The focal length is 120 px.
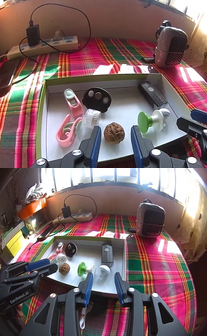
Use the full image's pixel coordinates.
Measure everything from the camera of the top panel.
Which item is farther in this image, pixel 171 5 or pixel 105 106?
pixel 171 5

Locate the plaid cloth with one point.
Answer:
(7, 122)

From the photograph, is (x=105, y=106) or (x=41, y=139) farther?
(x=105, y=106)

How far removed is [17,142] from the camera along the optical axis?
0.137 m

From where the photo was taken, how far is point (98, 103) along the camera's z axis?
195mm

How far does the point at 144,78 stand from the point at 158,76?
0.035 metres

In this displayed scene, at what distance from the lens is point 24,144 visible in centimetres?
13.8

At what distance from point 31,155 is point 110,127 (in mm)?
124

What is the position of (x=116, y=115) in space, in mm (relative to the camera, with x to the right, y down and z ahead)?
(21, 53, 196)

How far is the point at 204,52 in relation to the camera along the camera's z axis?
53.4 centimetres

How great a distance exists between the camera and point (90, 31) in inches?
18.21

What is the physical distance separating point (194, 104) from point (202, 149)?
0.213m

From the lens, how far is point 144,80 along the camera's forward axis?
249 mm

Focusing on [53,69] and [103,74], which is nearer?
[103,74]

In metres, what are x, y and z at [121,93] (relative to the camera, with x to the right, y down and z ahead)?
(0.036, 0.018, 0.237)

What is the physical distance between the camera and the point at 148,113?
0.204 meters

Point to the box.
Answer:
[96,78]

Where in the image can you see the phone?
(4,78)

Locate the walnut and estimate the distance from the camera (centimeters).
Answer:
[114,133], 14.5 centimeters

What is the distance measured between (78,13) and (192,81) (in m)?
0.481

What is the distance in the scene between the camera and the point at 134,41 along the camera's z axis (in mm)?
518
